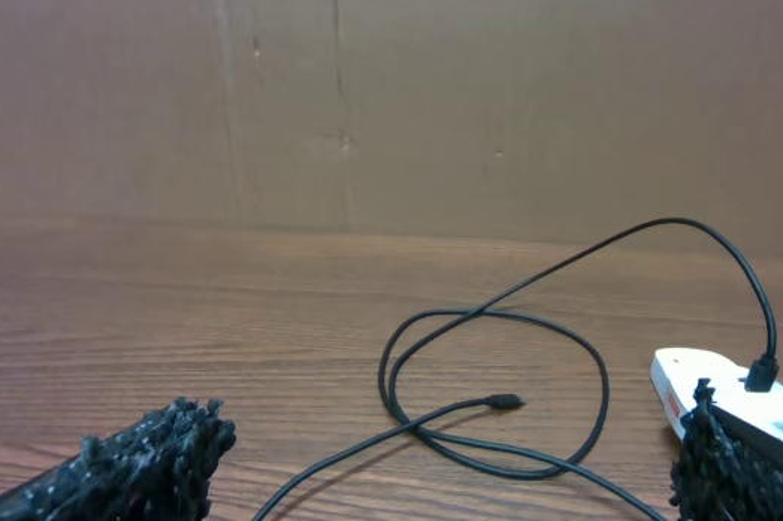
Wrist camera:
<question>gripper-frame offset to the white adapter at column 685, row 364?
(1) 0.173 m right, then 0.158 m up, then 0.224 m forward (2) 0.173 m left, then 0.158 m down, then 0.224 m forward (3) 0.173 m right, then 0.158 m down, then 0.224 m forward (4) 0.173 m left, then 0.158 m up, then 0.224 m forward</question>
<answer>(3) 0.173 m right, then 0.158 m down, then 0.224 m forward</answer>
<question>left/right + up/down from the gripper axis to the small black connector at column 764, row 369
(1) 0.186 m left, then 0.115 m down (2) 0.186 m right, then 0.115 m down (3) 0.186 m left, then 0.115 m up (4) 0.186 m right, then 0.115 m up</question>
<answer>(2) 0.186 m right, then 0.115 m down</answer>
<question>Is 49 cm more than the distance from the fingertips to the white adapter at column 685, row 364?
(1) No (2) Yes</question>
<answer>(2) Yes</answer>
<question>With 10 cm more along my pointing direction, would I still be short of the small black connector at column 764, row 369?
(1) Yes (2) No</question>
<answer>(1) Yes</answer>
